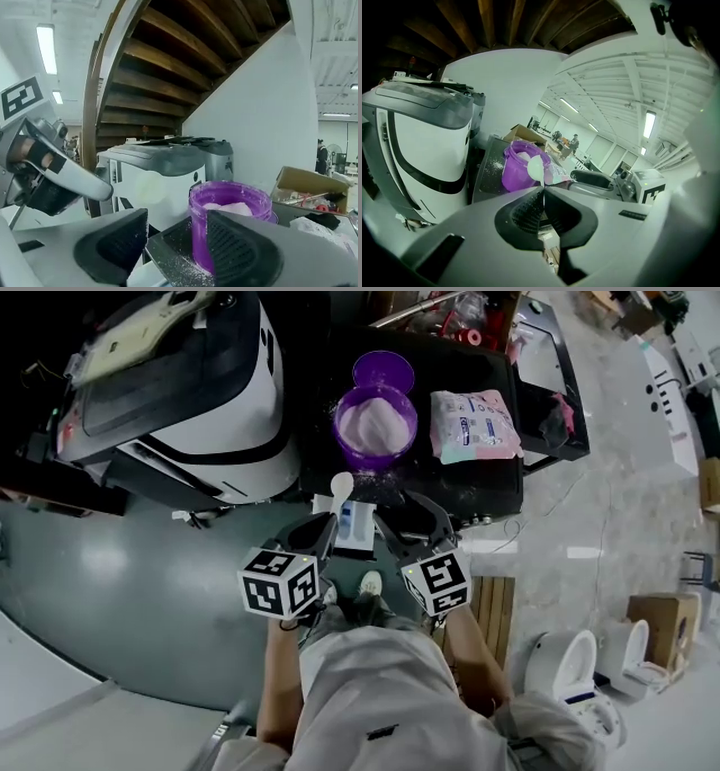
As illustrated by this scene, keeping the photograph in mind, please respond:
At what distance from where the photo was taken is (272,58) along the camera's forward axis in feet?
3.668

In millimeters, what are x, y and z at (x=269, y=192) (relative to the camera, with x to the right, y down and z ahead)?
(900, 479, 1046)

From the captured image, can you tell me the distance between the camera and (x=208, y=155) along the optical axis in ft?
3.704

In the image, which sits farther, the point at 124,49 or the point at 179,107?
the point at 179,107

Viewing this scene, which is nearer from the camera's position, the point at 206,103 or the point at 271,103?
the point at 271,103

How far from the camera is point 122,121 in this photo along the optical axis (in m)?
1.501

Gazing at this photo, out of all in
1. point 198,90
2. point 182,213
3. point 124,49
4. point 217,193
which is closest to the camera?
point 217,193

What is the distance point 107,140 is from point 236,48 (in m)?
1.977

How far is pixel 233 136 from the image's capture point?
5.101 feet

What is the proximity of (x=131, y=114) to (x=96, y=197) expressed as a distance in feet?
5.247

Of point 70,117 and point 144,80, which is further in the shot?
point 70,117

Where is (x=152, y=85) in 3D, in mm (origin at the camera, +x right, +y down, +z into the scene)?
(-274, -610, 1254)

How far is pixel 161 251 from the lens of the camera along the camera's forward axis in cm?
25.2

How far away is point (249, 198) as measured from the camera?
0.904 feet

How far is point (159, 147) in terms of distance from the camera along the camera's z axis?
0.648 metres

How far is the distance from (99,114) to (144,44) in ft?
2.724

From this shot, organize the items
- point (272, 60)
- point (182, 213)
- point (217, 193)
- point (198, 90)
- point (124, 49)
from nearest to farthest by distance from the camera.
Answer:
point (217, 193) → point (182, 213) → point (124, 49) → point (272, 60) → point (198, 90)

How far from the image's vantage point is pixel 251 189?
27.6cm

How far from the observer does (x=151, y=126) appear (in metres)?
1.842

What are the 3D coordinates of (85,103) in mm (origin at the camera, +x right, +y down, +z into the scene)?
(-1069, -473, 1226)

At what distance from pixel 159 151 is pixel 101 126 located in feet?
4.252

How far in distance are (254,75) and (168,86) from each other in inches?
40.69

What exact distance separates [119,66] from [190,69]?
2.523ft
